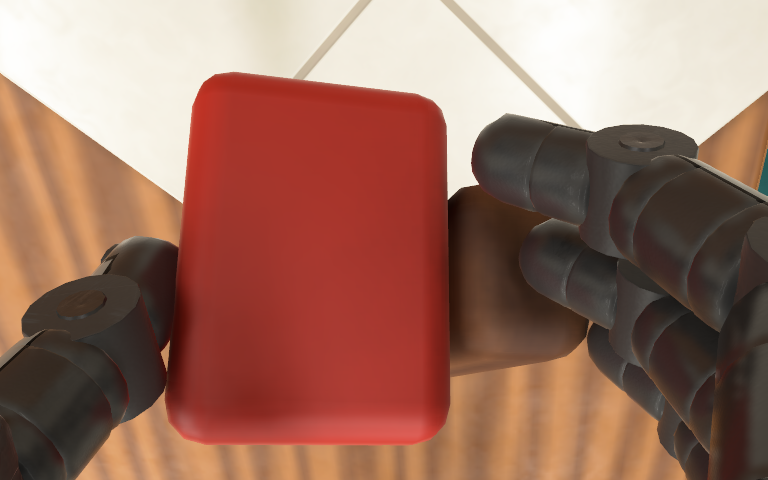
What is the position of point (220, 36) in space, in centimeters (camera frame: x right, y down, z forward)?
(-12.3, -15.3, 49.9)

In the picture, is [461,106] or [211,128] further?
[461,106]

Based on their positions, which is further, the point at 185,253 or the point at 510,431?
the point at 510,431

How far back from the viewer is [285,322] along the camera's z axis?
4.83 inches

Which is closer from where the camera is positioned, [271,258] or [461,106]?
[271,258]

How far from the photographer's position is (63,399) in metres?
0.10

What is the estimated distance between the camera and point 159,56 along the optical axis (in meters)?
0.51

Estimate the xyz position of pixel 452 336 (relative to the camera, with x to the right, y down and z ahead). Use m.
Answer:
(0.015, 0.021, 0.141)

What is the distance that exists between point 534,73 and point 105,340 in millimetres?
455

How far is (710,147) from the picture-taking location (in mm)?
549

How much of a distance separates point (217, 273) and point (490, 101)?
16.93 inches

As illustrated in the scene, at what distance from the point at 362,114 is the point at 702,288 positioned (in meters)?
0.08

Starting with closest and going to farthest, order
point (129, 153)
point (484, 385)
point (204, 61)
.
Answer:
point (204, 61) < point (129, 153) < point (484, 385)

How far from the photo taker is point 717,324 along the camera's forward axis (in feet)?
0.27

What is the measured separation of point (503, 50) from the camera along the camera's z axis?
1.640ft

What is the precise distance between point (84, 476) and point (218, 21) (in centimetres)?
57.1

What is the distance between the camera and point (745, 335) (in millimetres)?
66

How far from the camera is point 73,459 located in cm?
9.8

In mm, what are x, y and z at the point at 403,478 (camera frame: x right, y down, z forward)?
(23, 276, 767)

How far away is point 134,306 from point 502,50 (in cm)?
43.8

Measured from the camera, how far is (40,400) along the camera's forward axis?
3.76 inches

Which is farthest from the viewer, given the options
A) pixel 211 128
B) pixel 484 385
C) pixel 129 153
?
pixel 484 385
